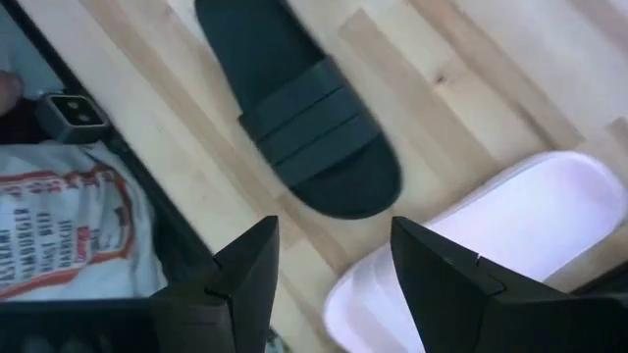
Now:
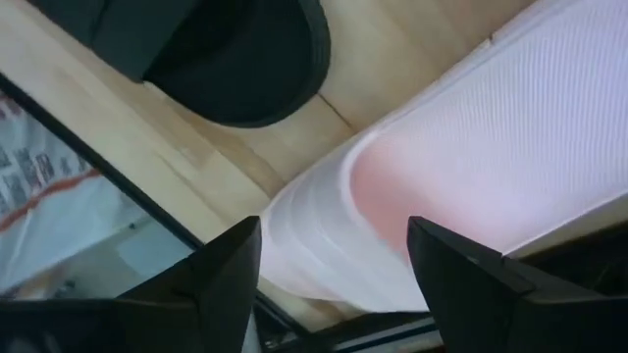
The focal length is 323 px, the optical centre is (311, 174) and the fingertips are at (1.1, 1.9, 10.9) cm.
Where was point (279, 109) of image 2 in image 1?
[367, 211]
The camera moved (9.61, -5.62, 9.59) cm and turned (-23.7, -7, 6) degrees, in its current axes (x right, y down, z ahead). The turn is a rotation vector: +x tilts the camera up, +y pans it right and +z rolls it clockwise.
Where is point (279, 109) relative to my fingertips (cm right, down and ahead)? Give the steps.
Same point in image 1: (367, 211)
Lens distortion: small
Without the rotation = (367, 211) rotated by (23.7, 7, -6) degrees = (409, 64)
Disparity in x = 409 - 279 = 130 px
Pixels from centre = 409 - 311 = 98 px
Depth = (focal length * move right - pixels from centre * move ahead) / disparity = (323 * 9.61 - 98 * 9.59) / 130 = (3104.03 - 939.82) / 130 = 2164.21 / 130 = 16.6 cm
Right of the camera = (x - centre x) * depth / focal length = (279 - 311) * 16.6 / 323 = -1.6 cm
Down from the camera = (y - centre y) * depth / focal length = (109 - 174) * 16.6 / 323 = -3.3 cm
From the fingertips = (right, down, depth) - fingertips = (-1.6, -3.3, 16.6) - (1.1, 1.9, 10.9) = (-2.7, -5.2, 5.7) cm
Between the fingers? no
